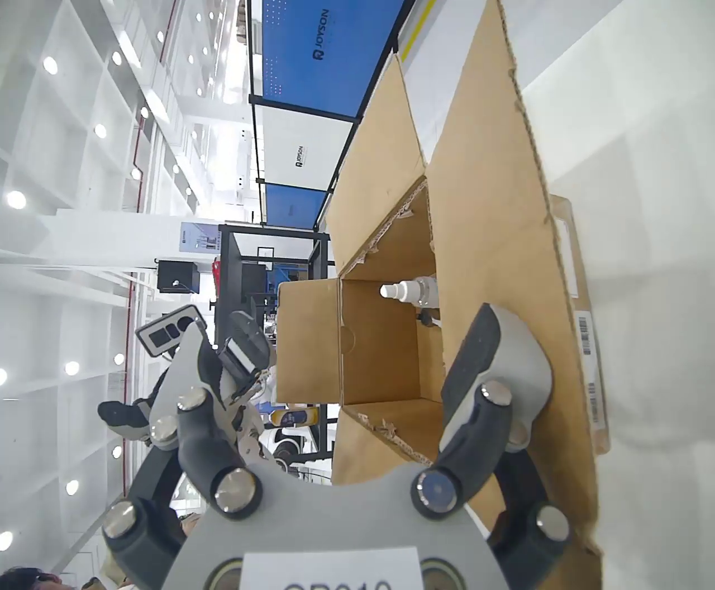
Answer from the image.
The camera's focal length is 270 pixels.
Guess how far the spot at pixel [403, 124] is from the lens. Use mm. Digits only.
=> 226
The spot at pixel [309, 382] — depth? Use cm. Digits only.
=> 49.7
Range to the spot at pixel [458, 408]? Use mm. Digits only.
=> 79
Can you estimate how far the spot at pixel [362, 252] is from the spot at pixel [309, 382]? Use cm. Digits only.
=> 27.0
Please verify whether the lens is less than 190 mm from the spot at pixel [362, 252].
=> nope
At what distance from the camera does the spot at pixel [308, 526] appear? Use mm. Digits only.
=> 54
